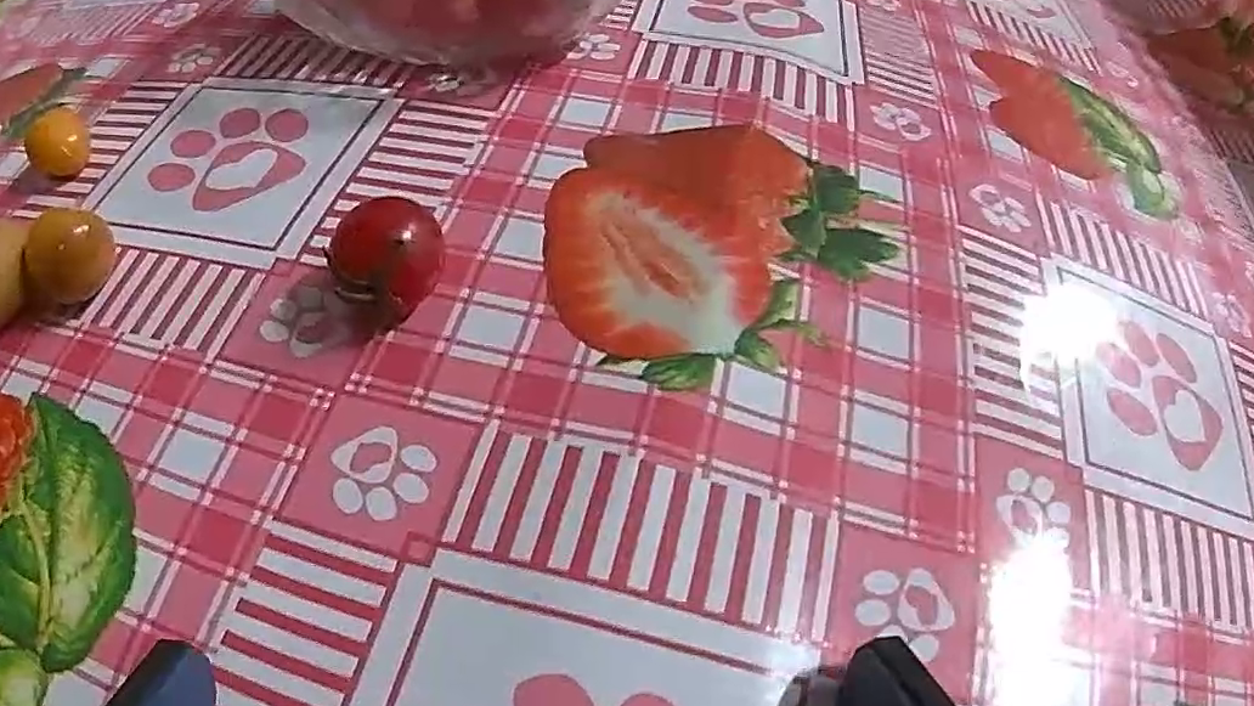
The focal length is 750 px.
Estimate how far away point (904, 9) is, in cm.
23.2
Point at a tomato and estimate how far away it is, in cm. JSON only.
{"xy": [385, 249], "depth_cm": 13.7}
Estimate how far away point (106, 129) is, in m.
0.19
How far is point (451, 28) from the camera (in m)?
0.17
